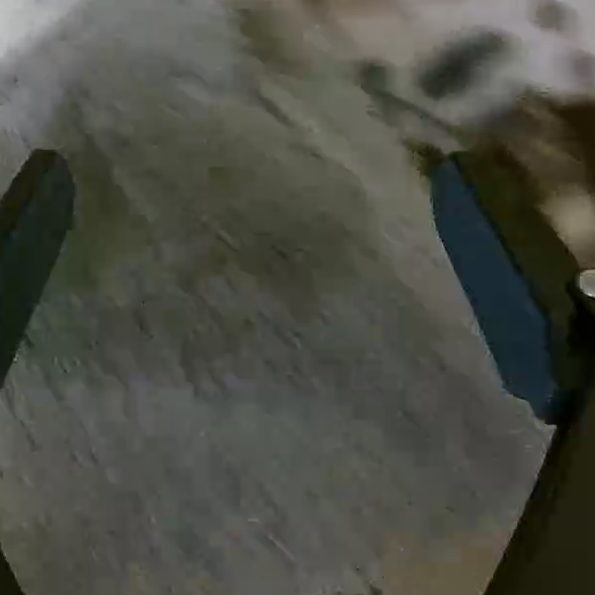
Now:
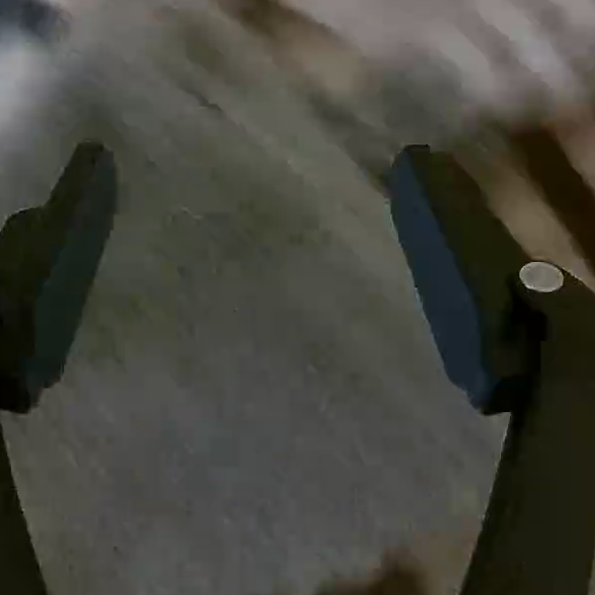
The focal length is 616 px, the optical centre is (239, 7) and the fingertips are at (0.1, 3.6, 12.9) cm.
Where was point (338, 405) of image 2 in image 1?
[363, 409]
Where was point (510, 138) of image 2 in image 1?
[554, 118]
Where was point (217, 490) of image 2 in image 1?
[214, 488]
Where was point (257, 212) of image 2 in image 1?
[278, 185]
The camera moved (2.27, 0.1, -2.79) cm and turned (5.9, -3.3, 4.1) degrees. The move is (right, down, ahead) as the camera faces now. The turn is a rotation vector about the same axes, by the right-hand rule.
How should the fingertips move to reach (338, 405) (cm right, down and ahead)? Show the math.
In image 1: (363, 409)
Lens distortion: too large to triangulate
Estimated depth: about 19.6 cm
Right of the camera: about 3.7 cm
Down from the camera: about 15.1 cm
From the fingertips = (right, down, depth) - fingertips = (3.7, 15.1, 19.6) - (0.1, 3.6, 12.9) = (3.6, 11.5, 6.7) cm
Between the fingers? no
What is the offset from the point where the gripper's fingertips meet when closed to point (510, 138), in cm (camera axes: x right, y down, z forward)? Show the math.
In image 1: (554, 118)
Lens distortion: too large to triangulate
Estimated depth: about 20.3 cm
Right of the camera: about 9.7 cm
Down from the camera: about 4.7 cm
From the fingertips = (right, down, depth) - fingertips = (9.7, 4.7, 20.3) - (0.1, 3.6, 12.9) = (9.6, 1.1, 7.4) cm
Between the fingers? no
